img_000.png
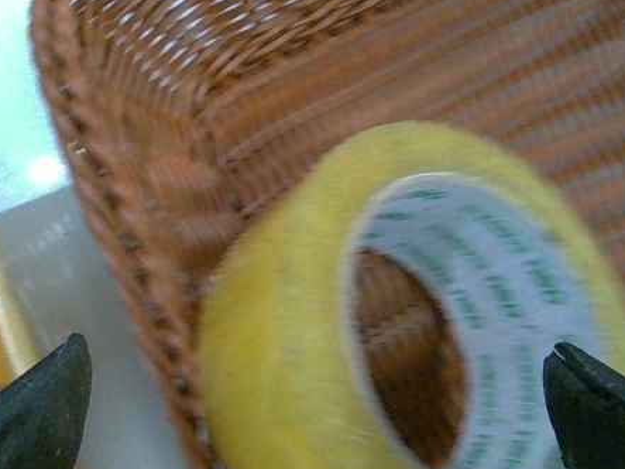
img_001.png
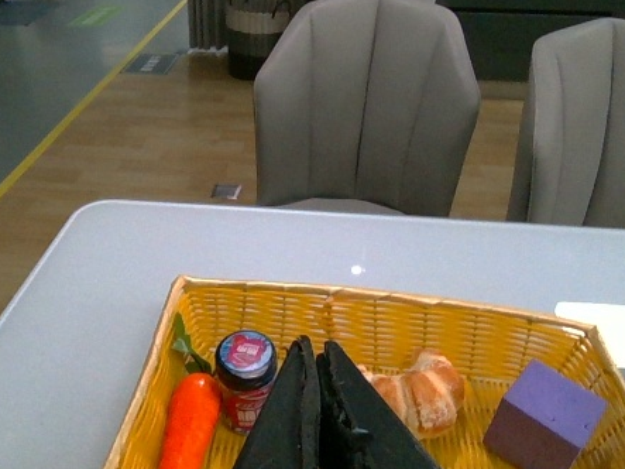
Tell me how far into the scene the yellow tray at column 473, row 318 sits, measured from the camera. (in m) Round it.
0.52 metres
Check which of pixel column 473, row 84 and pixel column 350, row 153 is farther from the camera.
Pixel column 350, row 153
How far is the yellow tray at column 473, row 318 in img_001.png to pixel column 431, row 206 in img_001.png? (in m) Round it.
0.69 metres
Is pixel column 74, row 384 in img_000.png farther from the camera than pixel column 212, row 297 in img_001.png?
No
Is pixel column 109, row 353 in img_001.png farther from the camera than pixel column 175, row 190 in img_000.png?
Yes
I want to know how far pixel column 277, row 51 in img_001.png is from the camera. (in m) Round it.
1.11 metres
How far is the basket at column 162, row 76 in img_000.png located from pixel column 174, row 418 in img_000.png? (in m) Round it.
0.13 metres
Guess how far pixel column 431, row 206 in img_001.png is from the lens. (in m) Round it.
1.19 metres
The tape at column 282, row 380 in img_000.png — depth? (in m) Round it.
0.13 metres
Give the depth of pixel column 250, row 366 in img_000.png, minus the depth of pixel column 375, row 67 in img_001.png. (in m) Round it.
-1.00 metres
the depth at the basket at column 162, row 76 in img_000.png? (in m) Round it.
0.21 metres
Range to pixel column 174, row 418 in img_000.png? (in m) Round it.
0.15 metres
